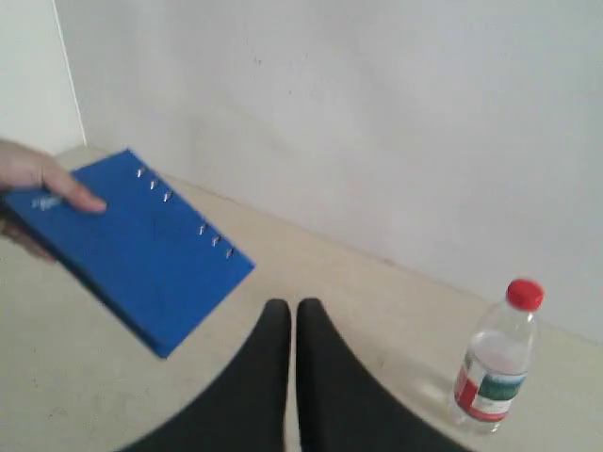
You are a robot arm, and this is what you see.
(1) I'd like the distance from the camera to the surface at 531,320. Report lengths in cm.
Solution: about 49.0 cm
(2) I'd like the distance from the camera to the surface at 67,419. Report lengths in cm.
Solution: about 58.0 cm
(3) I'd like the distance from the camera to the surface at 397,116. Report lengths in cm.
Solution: about 69.6 cm
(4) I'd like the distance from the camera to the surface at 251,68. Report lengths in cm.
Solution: about 80.1 cm
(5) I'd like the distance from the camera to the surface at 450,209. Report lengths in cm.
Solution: about 72.2 cm
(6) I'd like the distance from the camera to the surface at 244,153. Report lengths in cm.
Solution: about 90.9 cm
